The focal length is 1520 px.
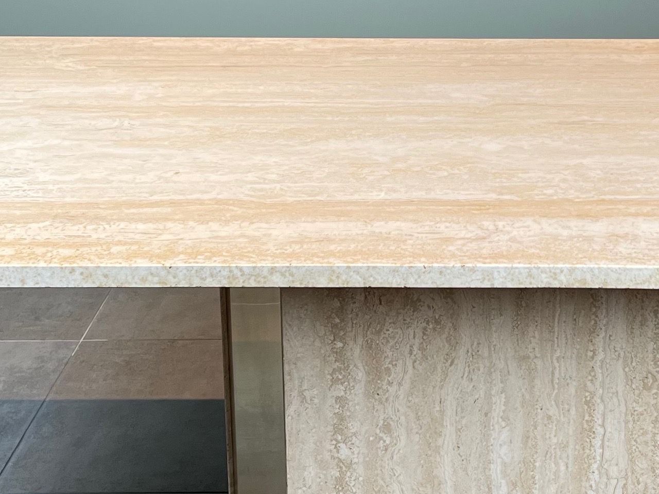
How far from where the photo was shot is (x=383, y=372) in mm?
2135

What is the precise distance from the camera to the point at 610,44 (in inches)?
108

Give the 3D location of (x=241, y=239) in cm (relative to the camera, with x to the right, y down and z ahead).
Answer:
(-10, -1, 171)

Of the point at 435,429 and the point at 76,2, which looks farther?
the point at 76,2

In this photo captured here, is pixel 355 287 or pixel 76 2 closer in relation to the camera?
pixel 355 287

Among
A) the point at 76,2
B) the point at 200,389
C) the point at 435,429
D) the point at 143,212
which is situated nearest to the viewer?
the point at 143,212

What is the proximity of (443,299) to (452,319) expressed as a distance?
32mm

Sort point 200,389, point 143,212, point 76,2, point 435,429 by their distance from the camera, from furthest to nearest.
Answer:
1. point 76,2
2. point 200,389
3. point 435,429
4. point 143,212

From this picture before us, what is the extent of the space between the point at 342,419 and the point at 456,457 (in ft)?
0.57

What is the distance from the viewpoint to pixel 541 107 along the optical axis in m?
2.30

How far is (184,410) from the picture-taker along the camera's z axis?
10.4 feet

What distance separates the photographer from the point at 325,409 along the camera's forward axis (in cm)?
217

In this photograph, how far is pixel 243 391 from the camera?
2.23 metres

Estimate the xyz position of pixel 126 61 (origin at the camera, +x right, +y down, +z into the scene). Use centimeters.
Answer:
(-34, -32, 267)

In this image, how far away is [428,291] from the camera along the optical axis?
208cm

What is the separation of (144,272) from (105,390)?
5.56ft

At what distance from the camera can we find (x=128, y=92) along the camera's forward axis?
2.44m

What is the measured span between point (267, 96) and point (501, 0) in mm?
2009

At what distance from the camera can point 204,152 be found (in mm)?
2084

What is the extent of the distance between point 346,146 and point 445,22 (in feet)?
7.48

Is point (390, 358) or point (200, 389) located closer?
point (390, 358)

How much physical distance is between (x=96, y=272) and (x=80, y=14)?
2.84 metres

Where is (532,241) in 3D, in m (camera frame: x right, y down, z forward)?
(0.22, -0.01, 1.67)
